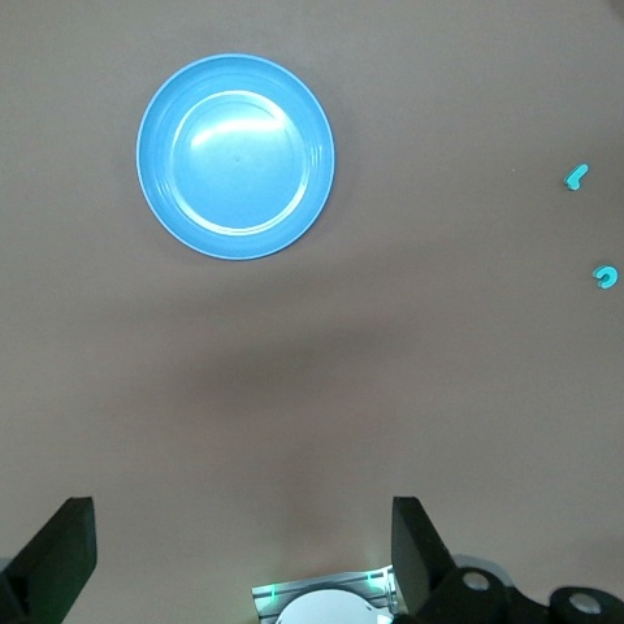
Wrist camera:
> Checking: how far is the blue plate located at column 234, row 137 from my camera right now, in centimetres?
51.5
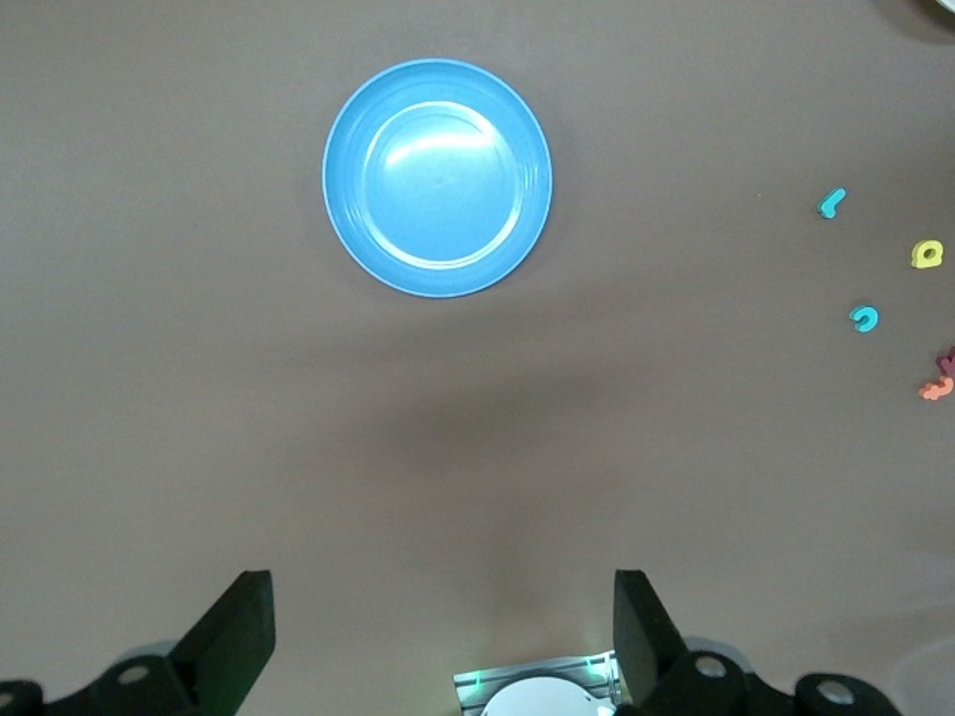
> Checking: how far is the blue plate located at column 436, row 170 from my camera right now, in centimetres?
51.3
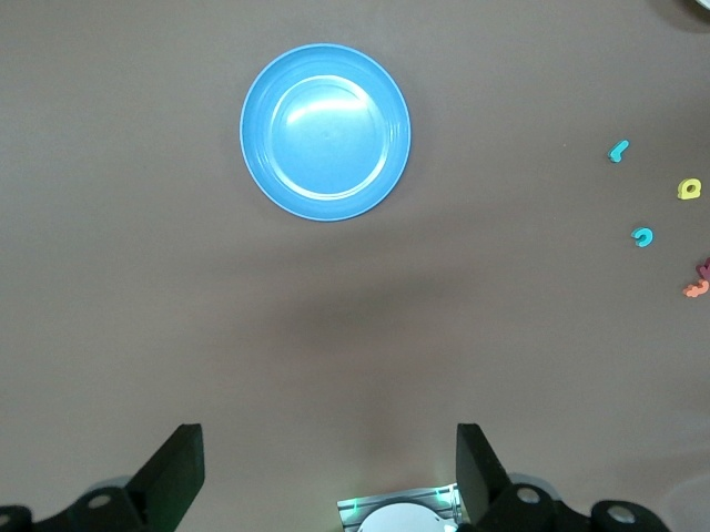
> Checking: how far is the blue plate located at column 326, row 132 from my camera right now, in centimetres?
51.5
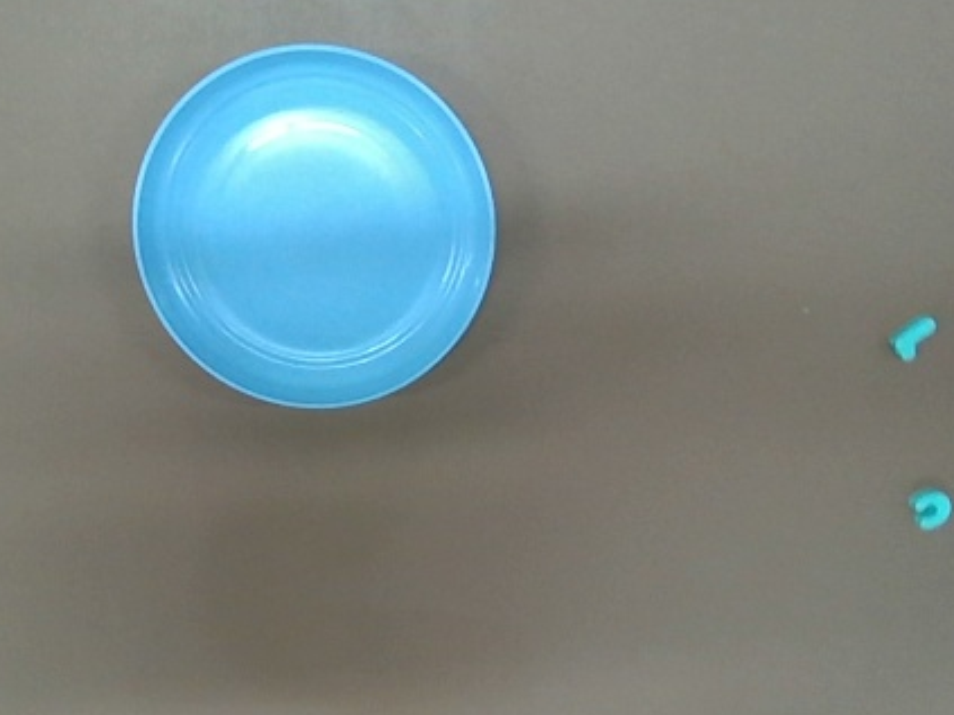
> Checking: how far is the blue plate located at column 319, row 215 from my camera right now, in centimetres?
49.3
